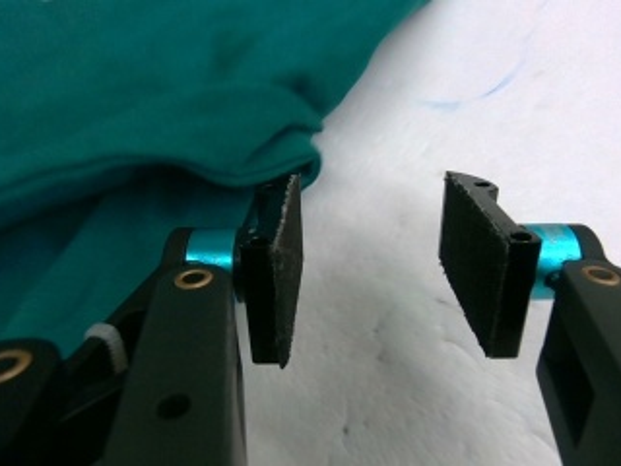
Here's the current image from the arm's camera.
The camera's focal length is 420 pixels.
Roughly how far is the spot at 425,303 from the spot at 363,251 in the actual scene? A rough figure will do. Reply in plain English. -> My estimate is 23 mm.
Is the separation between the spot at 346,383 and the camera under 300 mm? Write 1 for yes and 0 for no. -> 1
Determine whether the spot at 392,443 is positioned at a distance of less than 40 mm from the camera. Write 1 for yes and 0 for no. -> 0
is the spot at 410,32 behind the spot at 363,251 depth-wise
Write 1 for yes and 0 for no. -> 1
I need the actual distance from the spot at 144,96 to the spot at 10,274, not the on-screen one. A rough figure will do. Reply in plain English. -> It comes to 66 mm.
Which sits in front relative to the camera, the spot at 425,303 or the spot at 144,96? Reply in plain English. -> The spot at 425,303, it seems.
